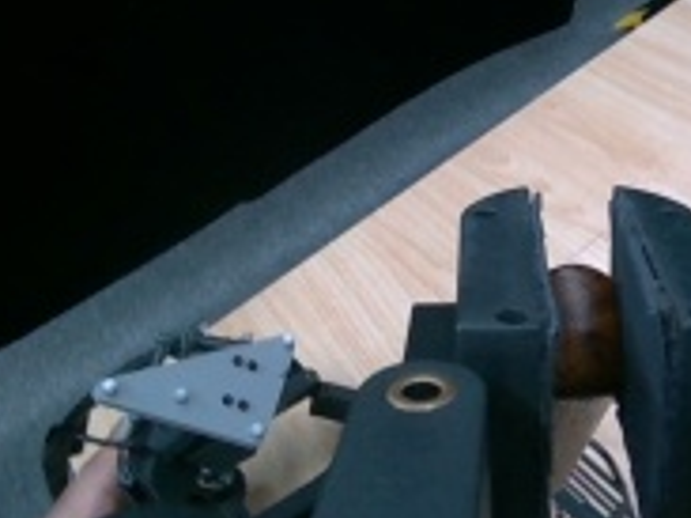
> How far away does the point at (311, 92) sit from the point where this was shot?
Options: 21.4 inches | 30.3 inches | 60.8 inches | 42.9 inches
60.8 inches
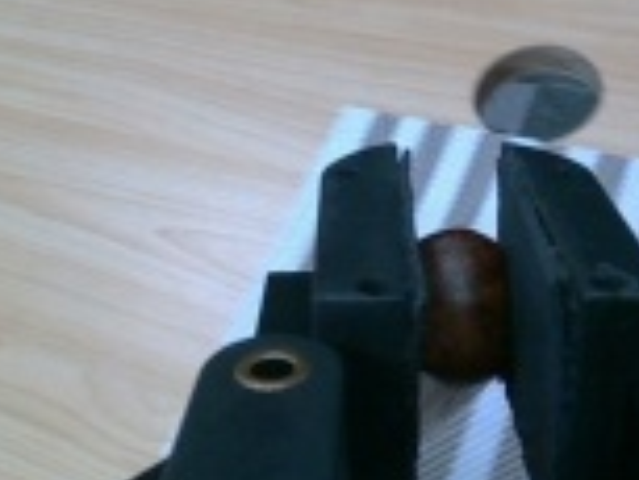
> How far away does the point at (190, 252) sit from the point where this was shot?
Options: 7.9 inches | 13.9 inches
13.9 inches
